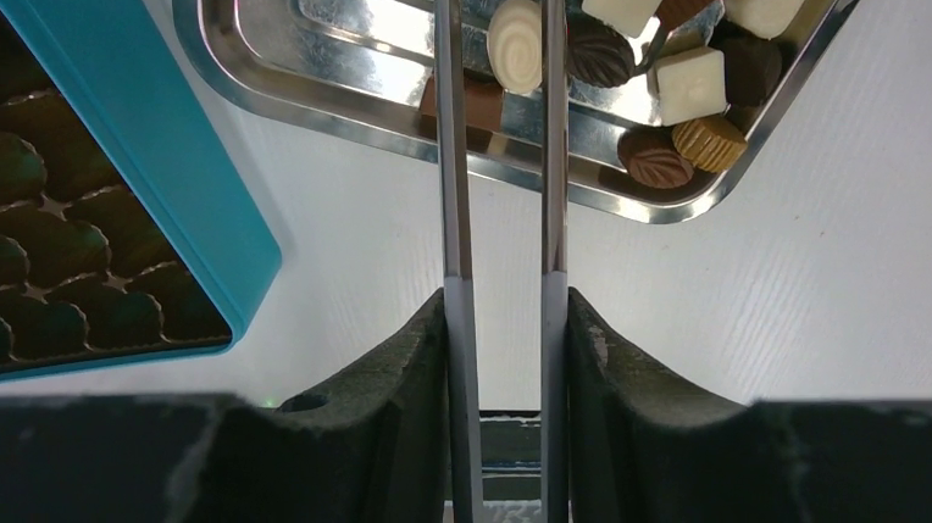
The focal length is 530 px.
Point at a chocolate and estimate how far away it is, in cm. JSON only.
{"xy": [602, 59], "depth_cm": 21.6}
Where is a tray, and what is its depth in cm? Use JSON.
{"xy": [306, 34], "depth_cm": 22.5}
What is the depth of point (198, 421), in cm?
3.4
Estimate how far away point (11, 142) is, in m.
0.208
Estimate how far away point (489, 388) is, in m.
0.370
